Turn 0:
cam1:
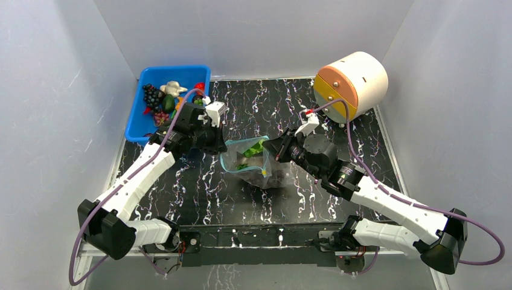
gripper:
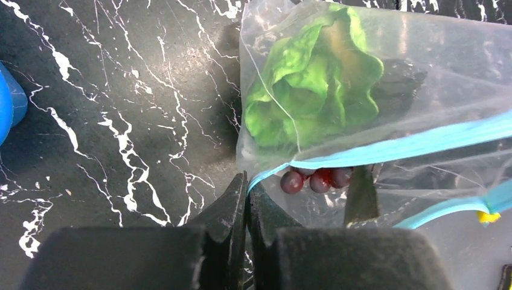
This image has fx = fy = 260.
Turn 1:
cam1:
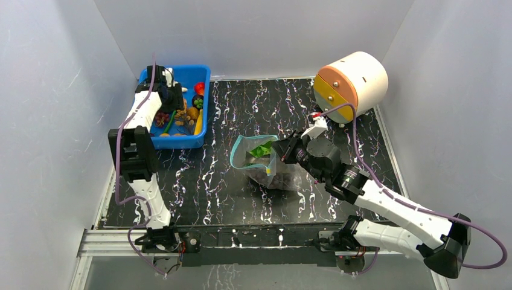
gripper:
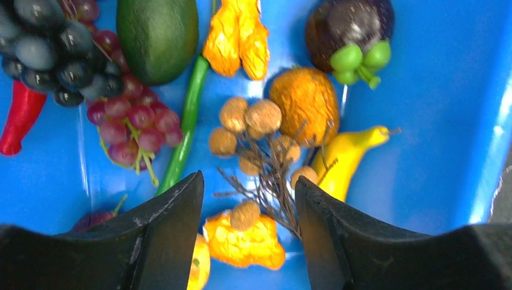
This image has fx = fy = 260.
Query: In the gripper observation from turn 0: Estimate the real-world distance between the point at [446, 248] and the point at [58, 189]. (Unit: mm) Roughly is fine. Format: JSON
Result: {"result_mm": 646}
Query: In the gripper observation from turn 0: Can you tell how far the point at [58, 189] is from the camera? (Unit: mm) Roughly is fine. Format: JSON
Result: {"result_mm": 275}
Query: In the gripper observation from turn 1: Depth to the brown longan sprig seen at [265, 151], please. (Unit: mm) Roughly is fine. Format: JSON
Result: {"result_mm": 211}
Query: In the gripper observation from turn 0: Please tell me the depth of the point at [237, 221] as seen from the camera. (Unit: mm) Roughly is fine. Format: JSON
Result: {"result_mm": 81}
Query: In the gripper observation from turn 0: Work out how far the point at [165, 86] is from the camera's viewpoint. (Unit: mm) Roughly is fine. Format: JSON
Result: {"result_mm": 297}
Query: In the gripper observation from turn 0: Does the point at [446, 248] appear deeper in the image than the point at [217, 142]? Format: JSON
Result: {"result": true}
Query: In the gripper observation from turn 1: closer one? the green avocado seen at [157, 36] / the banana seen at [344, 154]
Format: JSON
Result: {"result": "green avocado"}
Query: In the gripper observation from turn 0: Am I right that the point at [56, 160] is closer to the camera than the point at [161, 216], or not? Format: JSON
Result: {"result": true}
